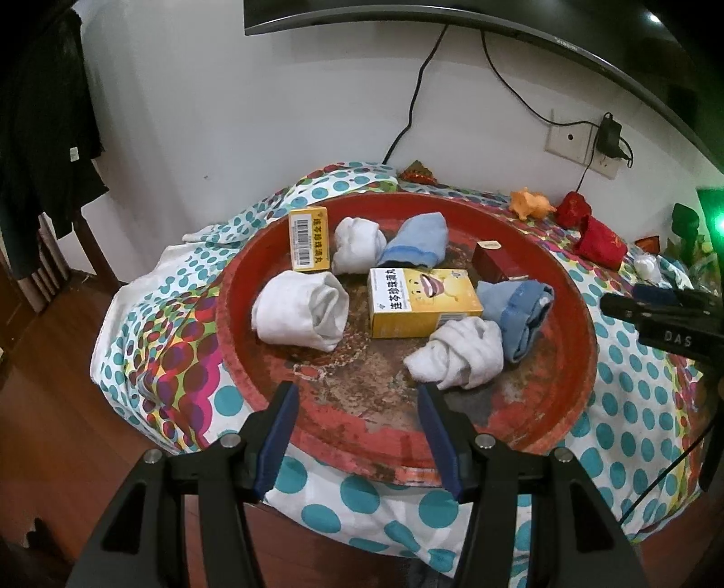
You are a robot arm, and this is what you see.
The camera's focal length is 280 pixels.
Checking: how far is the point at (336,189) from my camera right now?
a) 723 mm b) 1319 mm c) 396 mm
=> c)
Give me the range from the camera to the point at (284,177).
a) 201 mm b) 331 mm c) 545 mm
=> c)
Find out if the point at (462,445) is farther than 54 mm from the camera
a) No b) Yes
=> b)
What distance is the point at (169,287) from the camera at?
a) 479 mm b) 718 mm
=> a)
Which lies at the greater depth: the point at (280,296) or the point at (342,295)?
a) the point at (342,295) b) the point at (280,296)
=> a)
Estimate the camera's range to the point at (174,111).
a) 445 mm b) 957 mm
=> a)
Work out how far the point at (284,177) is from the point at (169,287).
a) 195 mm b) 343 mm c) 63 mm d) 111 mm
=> b)
